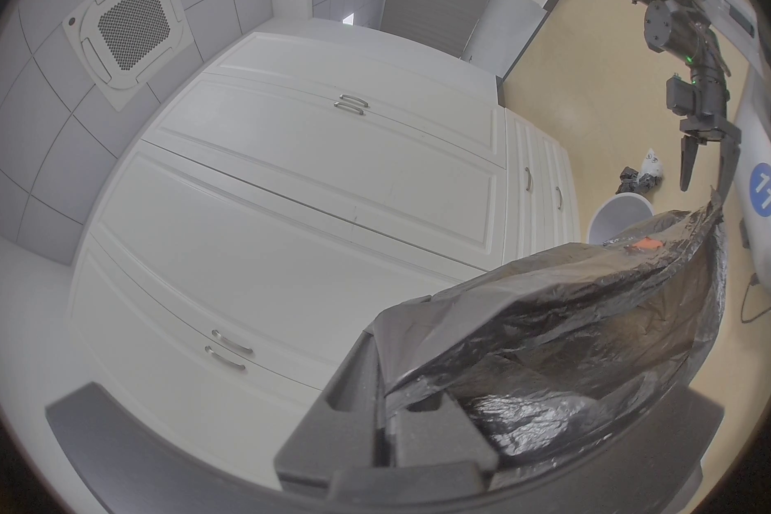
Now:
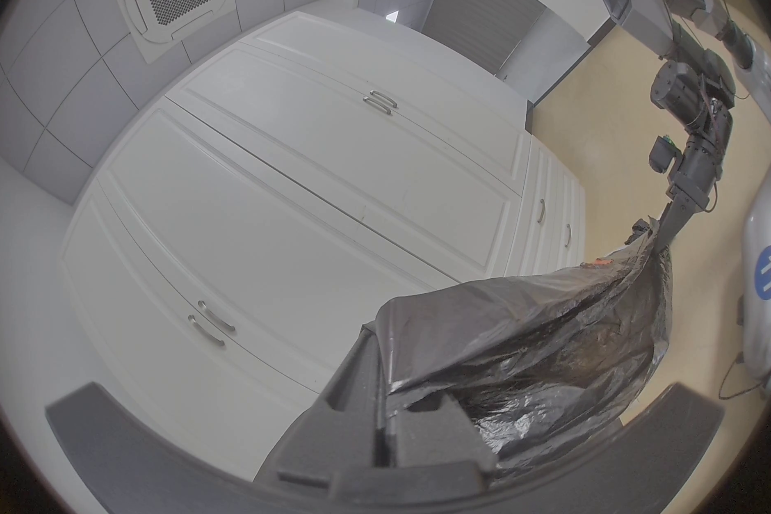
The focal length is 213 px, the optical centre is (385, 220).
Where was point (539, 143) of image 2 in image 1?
[514, 115]
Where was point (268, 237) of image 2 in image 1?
[268, 254]
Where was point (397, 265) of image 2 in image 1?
[398, 257]
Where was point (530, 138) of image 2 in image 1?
[504, 111]
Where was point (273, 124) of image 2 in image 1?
[252, 146]
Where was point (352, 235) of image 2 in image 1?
[348, 237]
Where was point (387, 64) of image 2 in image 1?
[351, 67]
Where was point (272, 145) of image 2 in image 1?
[254, 166]
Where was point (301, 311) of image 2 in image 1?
[314, 320]
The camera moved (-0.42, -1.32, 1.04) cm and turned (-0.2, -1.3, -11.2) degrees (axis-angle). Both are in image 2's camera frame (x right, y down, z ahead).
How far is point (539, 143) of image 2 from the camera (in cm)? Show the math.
In image 1: (514, 115)
Lens distortion: too large to triangulate
Depth by eye ≈ 82.5 cm
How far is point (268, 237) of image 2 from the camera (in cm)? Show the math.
In image 1: (268, 254)
Lens distortion: too large to triangulate
Depth by eye ≈ 46.0 cm
